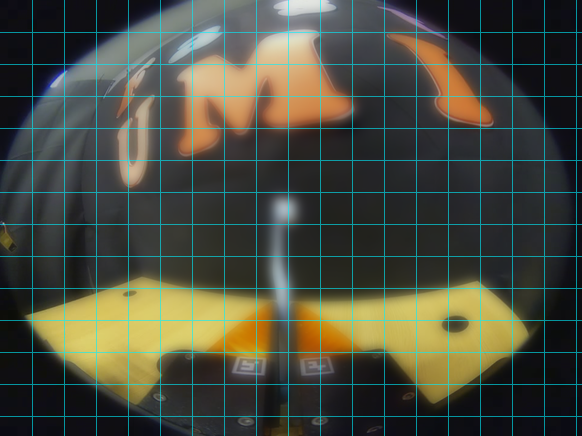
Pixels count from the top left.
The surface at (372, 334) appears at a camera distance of 22.7 cm.
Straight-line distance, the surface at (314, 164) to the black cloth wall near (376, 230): 15.2 cm.
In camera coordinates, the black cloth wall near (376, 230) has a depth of 28.8 cm.
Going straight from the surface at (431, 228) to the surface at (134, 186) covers 73.8 cm.
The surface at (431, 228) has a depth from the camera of 26.0 cm.
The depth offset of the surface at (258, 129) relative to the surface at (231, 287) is -12.0 cm.
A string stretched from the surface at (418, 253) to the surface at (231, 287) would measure 40.1 cm.
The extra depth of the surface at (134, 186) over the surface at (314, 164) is 15.4 cm.
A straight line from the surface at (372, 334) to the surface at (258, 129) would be 41.7 cm long.
